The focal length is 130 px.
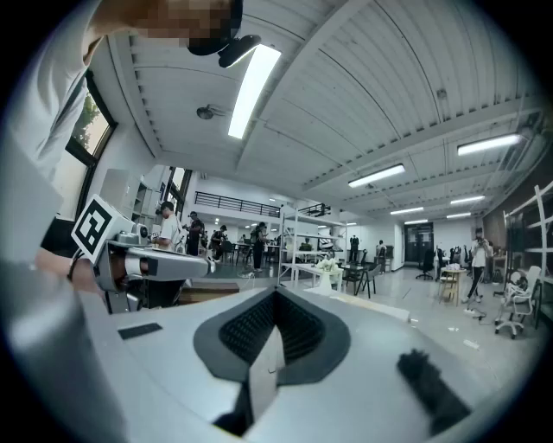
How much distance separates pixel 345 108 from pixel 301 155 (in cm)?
121.2

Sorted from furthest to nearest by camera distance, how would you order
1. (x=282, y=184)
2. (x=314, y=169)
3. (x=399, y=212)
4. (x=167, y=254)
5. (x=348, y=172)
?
(x=399, y=212) → (x=282, y=184) → (x=314, y=169) → (x=348, y=172) → (x=167, y=254)

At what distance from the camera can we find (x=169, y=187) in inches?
135.85

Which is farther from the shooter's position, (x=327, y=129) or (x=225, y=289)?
(x=225, y=289)

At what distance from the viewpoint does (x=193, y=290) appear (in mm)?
1928

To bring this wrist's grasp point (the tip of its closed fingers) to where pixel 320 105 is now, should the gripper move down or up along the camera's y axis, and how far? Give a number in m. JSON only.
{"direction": "up", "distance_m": 1.566}

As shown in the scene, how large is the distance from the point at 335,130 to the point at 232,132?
4.997 feet

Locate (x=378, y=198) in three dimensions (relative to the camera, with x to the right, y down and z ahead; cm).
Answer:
(306.4, -74.1, 346.4)

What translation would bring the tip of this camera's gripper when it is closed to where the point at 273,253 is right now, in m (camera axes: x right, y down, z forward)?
(-0.242, 1.075, 4.524)

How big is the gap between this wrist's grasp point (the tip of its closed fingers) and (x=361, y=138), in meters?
2.546

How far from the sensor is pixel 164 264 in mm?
111

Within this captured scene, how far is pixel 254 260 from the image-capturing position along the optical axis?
3.667 m

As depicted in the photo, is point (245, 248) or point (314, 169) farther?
point (245, 248)

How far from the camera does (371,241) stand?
15.786 ft

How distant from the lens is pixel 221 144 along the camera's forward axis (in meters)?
2.126

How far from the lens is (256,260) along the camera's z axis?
3.673 m

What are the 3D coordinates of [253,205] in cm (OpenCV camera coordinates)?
(-99.6, -62.2, 473.6)

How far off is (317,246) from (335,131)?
2947mm

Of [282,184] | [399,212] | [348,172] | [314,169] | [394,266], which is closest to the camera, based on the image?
[348,172]

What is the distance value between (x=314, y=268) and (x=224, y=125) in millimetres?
2940

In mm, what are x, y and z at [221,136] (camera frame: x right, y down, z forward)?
(-1025, -1501, 1904)

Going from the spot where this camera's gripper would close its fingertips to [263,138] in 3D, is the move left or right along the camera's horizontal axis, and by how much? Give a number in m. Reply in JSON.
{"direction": "left", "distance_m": 0.290}

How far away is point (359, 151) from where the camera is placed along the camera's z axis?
6.704 feet

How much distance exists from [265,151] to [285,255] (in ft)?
8.527

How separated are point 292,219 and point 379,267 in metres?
2.545

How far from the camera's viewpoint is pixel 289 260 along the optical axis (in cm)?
323.4

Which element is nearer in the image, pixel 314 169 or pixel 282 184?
pixel 314 169
